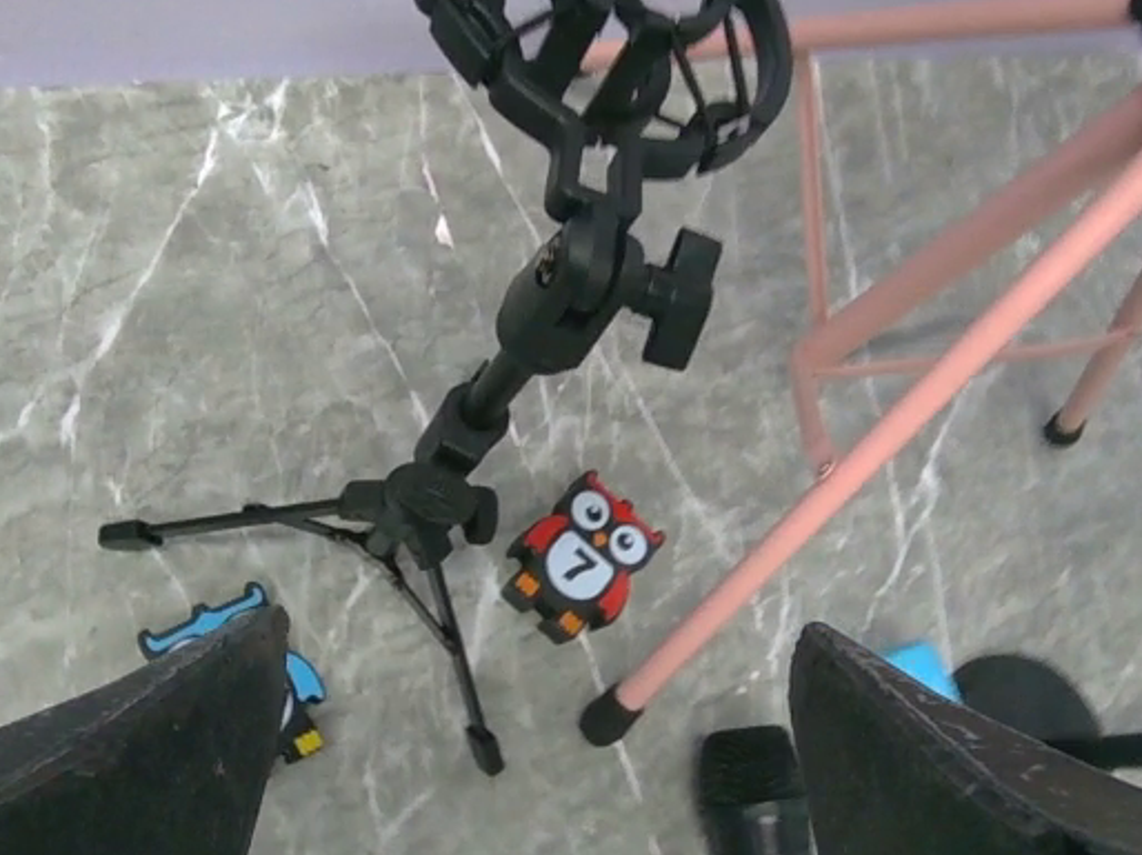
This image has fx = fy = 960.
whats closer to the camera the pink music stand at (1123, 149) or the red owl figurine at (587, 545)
the pink music stand

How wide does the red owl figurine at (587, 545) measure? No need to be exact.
7 cm

